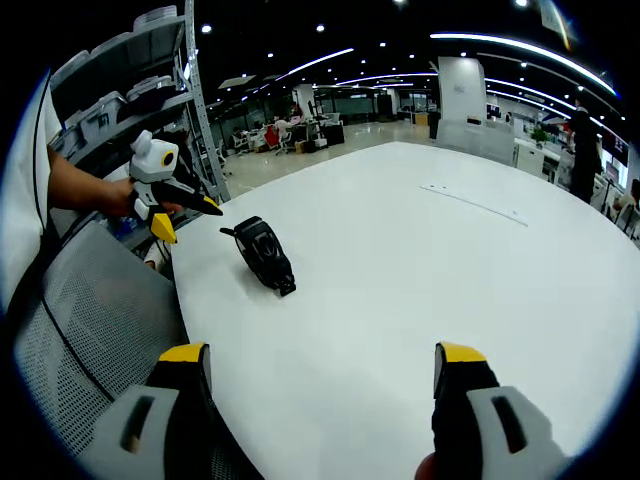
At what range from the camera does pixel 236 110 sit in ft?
16.01

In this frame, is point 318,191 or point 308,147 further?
point 308,147

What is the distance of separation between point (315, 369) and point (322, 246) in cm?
20.3

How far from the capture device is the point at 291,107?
5.32 m

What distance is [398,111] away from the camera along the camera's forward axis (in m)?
5.42

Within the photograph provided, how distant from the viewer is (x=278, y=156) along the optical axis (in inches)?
174.14

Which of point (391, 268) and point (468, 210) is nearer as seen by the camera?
point (391, 268)

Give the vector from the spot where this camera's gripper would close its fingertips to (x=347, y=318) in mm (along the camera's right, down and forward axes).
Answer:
(23, 18, 103)

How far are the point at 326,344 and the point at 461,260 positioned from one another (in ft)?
0.74

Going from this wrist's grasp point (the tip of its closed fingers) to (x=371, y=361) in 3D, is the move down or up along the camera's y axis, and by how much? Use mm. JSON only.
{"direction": "down", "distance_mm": 50}

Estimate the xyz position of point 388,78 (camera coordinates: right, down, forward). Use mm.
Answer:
(2050, -5369, 4879)

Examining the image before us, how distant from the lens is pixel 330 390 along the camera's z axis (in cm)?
16.5

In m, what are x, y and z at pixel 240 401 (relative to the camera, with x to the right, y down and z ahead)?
(-0.083, 0.154, 0.158)

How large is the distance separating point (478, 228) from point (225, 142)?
21.440 ft

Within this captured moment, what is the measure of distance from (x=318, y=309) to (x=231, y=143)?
660.3 cm

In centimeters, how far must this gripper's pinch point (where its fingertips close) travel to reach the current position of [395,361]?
9.8

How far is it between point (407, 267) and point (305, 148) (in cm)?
450.8

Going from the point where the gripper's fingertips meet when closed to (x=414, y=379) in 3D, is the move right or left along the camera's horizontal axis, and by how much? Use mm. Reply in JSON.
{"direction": "right", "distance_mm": 81}

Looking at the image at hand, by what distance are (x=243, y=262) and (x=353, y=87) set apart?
6.97 meters

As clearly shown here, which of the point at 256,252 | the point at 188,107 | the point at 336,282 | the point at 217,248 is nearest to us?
the point at 256,252

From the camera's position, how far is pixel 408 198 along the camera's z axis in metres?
0.45

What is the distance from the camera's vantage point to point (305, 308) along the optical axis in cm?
25.0

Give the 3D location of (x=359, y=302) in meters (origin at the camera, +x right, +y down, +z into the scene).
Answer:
(0.043, 0.065, 0.244)

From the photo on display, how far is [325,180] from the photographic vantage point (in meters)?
0.61

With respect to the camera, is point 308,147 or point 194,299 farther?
point 308,147

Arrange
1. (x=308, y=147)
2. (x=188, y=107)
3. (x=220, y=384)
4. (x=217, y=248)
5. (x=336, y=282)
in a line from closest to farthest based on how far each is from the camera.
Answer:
(x=220, y=384) < (x=336, y=282) < (x=217, y=248) < (x=188, y=107) < (x=308, y=147)

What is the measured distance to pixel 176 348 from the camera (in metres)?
0.08
